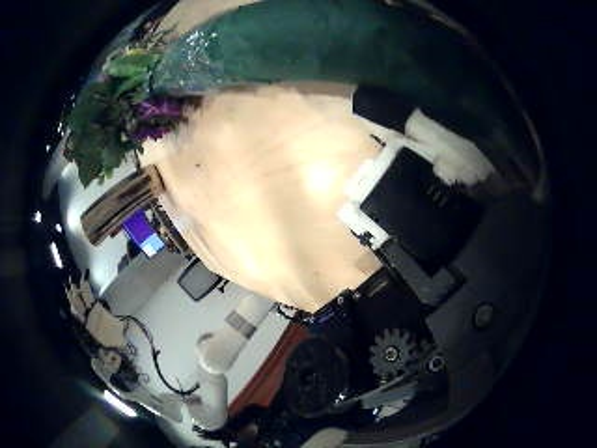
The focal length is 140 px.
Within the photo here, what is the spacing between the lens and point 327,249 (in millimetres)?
121

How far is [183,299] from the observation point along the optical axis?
5.193 ft

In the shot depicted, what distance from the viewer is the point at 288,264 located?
17.1 cm

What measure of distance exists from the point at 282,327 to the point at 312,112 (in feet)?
6.14

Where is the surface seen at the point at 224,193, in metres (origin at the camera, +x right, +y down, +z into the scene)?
(-0.081, -0.032, 0.154)

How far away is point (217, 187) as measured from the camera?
0.511 feet

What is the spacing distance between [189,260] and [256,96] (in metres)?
1.99

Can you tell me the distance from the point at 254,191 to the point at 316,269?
0.10 m

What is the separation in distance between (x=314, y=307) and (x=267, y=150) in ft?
0.78

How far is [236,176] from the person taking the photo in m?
0.13

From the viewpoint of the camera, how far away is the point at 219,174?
0.458ft

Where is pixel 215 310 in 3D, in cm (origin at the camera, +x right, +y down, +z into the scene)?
(-110.4, 126.6, 161.0)

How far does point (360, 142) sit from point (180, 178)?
0.29 m

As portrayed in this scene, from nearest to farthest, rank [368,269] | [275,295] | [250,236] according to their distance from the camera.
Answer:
[368,269] < [250,236] < [275,295]

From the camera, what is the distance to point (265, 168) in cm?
10.5

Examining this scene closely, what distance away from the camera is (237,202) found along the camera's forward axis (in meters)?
0.15

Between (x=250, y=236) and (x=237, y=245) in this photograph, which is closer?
(x=250, y=236)

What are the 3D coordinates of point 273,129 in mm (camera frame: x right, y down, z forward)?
(-14, -60, 83)

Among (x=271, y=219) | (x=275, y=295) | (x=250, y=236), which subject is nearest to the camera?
(x=271, y=219)

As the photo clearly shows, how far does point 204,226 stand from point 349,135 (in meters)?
0.31

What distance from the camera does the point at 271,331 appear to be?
4.472 feet

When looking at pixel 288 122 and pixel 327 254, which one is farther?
pixel 327 254

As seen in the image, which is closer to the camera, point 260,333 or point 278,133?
point 278,133
